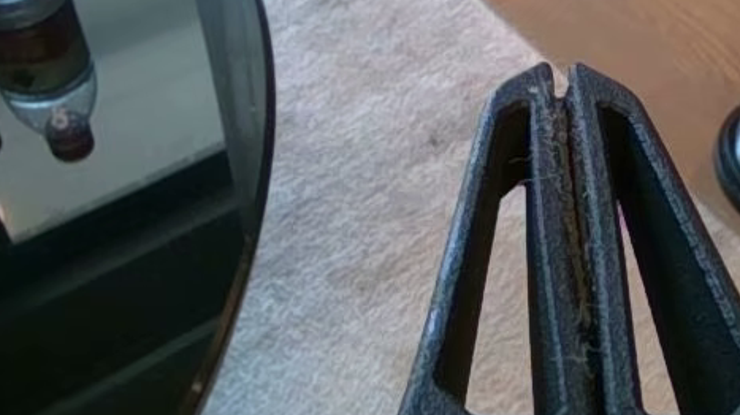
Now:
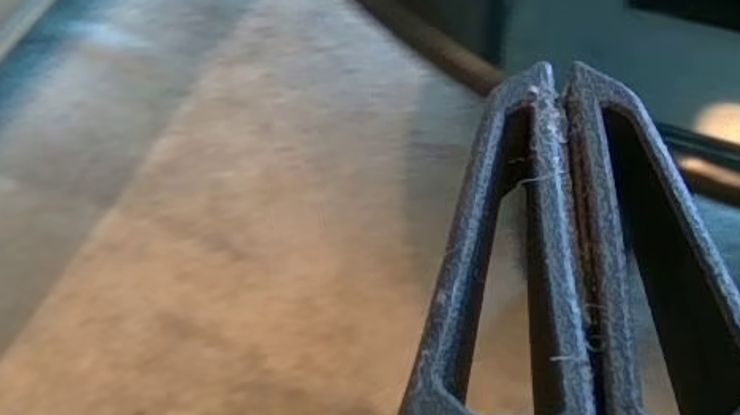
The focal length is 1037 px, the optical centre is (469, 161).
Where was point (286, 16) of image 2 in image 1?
out of view
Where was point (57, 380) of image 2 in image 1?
out of view
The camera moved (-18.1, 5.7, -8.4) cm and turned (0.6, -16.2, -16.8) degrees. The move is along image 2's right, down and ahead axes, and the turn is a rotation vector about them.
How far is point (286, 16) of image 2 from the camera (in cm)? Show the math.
In image 1: out of view, so can't triangulate
Depth by eye ≈ 121.3 cm
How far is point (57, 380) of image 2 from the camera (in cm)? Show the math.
In image 1: out of view, so can't triangulate
Depth by eye ≈ 88.5 cm
